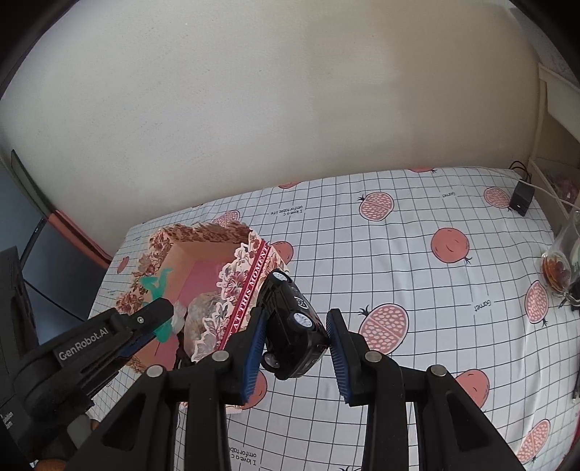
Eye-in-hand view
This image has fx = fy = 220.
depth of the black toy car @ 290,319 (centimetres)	10
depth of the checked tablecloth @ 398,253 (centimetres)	30
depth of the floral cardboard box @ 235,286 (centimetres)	24
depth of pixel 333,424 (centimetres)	21
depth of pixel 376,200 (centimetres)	37
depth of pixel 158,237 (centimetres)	36
